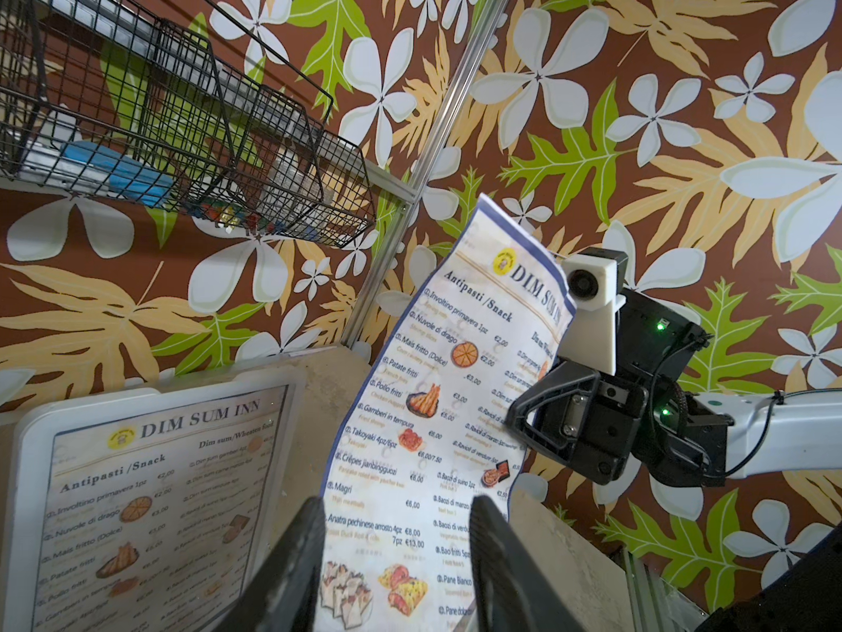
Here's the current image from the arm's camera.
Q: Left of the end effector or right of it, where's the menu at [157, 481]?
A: left
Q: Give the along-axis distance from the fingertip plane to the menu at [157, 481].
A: 8.7 cm
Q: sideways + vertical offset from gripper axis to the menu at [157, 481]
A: left 15.0 cm, down 9.6 cm
